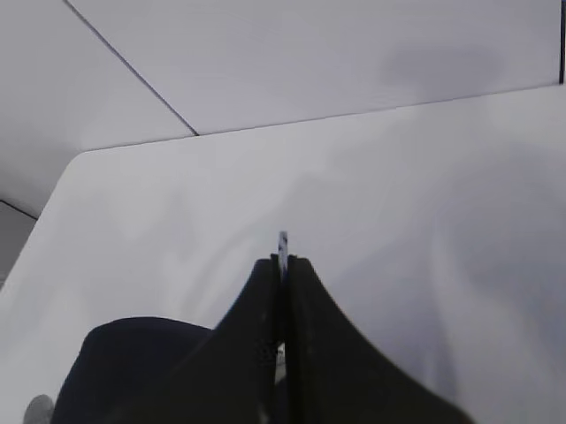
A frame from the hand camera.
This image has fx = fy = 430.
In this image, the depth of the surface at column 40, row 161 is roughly 74.9 cm.
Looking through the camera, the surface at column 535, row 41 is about 33.4 cm away.
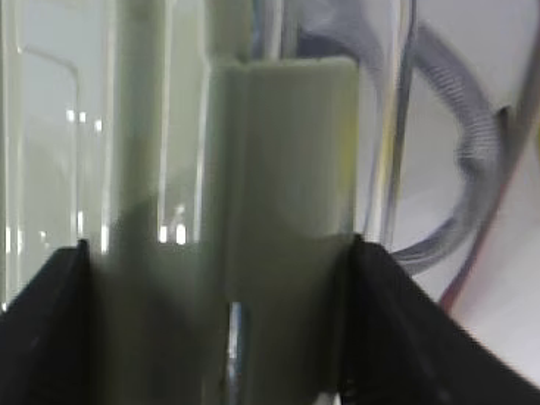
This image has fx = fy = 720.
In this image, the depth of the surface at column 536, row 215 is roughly 38.0 cm.
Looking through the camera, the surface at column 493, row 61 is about 34.1 cm away.
